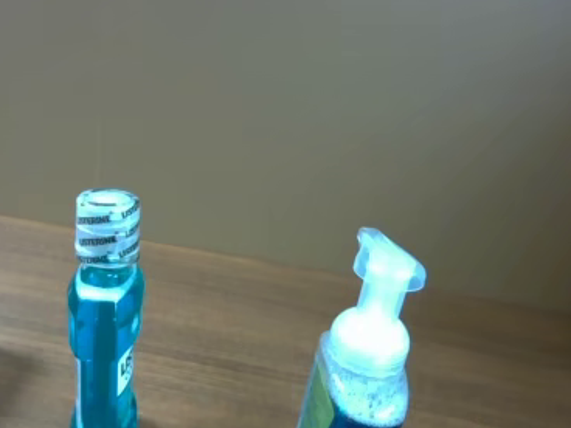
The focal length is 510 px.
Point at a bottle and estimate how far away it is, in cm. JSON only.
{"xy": [106, 292], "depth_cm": 24.4}
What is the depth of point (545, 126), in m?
0.53
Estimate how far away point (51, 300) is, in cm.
47.8
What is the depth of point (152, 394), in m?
0.38
